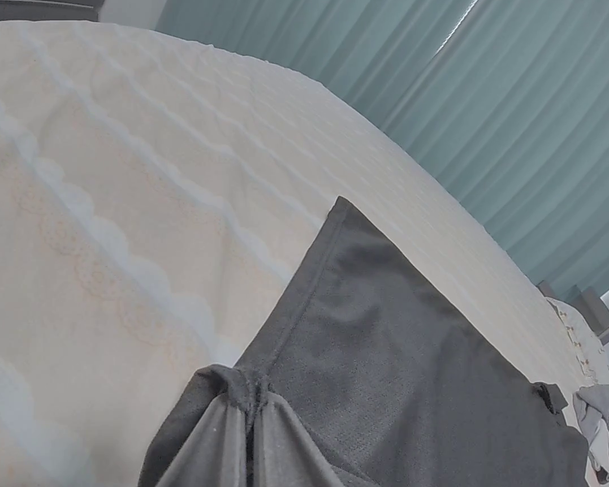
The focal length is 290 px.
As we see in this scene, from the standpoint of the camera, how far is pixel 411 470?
0.459ft

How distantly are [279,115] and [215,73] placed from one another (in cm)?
12.9

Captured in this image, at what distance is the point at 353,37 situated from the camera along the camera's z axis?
1.379m

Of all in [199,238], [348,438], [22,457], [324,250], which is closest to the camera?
[22,457]

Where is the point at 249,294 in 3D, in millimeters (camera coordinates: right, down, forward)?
(-30, 28, 157)

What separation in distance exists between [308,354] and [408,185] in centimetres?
59.8

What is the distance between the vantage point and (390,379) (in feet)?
0.573

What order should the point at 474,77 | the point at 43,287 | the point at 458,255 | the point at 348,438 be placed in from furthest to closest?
1. the point at 474,77
2. the point at 458,255
3. the point at 348,438
4. the point at 43,287

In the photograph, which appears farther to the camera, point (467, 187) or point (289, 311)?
point (467, 187)

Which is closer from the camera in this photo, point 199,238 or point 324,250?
point 199,238

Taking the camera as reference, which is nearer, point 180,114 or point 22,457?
point 22,457

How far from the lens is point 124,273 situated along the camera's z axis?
116mm

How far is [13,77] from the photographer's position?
0.454 ft

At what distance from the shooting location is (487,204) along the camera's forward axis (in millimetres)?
1504

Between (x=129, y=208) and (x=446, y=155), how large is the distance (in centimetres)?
164.4

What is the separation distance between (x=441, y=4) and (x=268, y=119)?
1474 mm

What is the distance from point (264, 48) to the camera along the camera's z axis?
1528 millimetres

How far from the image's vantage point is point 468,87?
1.312m

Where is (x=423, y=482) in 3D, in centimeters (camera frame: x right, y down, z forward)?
(7.6, 13.7, 14.0)

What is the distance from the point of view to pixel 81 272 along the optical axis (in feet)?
0.335

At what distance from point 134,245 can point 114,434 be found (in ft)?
0.287

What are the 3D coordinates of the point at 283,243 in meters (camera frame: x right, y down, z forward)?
(-0.015, 0.000, 0.209)

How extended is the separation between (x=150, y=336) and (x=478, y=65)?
5.710 ft
